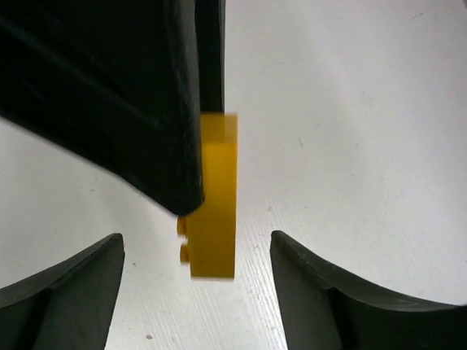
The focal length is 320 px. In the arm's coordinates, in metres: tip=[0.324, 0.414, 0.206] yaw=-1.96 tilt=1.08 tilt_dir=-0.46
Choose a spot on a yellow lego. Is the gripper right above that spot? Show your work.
Yellow lego: pixel (207, 229)
Where the gripper would land: (197, 239)
Gap right in the picture ~ 0.002 m
Gap up in the picture ~ 0.002 m
Picture right, in the arm's axes = (cos(yaw), sin(yaw)) = (cos(-1.96), sin(-1.96)) = (-0.379, -0.925)
Picture up, in the arm's axes = (-sin(yaw), cos(yaw)) = (0.925, -0.379)
Move = gap right * picture right + gap up * picture up = 0.002 * (-0.379, -0.925) + 0.002 * (0.925, -0.379) = (0.001, -0.003) m
New position = tip + move = (0.324, 0.414) + (0.001, -0.003) = (0.325, 0.411) m
Distance to move = sqrt(0.001**2 + (-0.003)**2) = 0.003 m
Lined up (within 0.02 m)? 0.003 < 0.02, so yes
